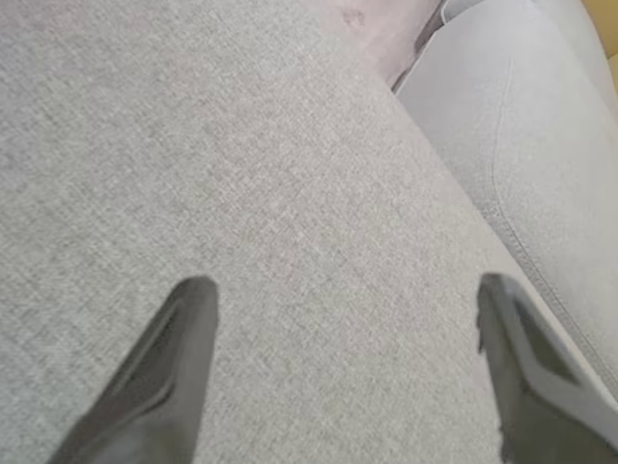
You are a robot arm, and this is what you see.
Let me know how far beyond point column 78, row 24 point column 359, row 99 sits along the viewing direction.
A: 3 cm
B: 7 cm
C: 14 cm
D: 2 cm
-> C: 14 cm
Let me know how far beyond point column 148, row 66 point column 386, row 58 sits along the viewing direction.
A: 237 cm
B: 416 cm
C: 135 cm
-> C: 135 cm
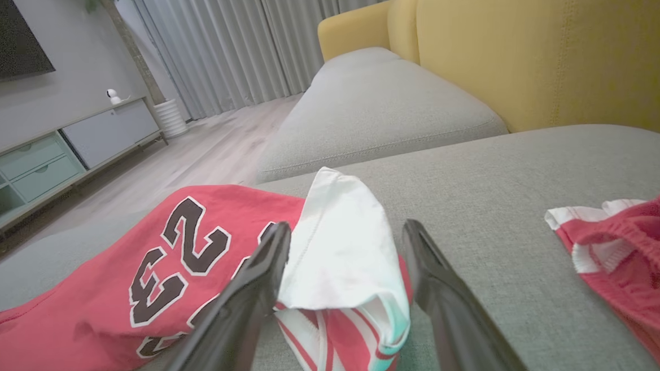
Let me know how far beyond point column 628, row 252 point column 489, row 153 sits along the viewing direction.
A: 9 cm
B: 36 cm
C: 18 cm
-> C: 18 cm
